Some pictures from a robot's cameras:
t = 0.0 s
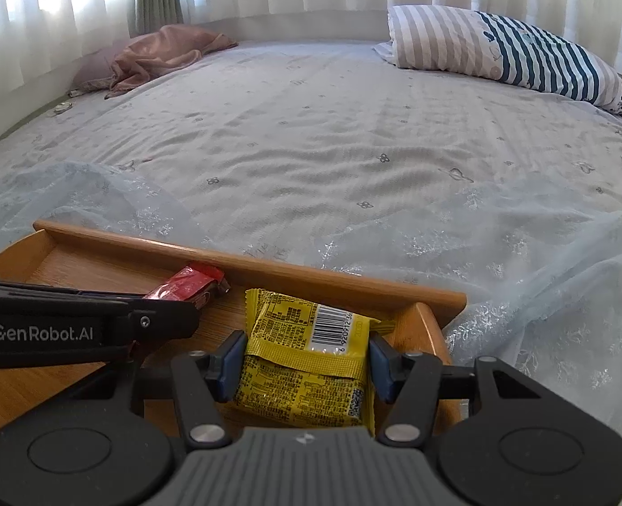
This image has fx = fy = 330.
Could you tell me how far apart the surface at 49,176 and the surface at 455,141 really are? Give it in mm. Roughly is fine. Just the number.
547
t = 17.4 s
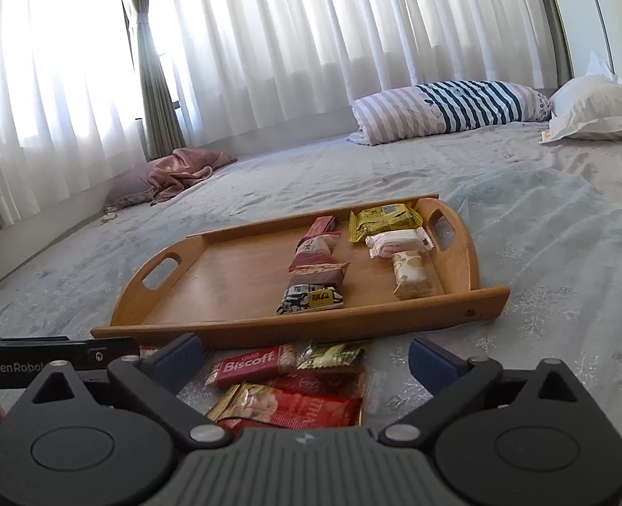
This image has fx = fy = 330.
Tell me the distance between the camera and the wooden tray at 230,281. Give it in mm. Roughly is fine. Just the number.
362
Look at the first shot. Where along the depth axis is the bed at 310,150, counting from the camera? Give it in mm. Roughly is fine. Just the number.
359
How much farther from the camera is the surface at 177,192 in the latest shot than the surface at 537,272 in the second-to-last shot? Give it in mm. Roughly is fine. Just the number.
986
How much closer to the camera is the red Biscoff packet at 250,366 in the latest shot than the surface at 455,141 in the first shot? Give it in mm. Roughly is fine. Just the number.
185
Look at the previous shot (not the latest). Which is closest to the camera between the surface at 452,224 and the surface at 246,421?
surface at 246,421
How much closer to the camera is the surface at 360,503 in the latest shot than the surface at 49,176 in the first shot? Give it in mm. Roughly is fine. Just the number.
301
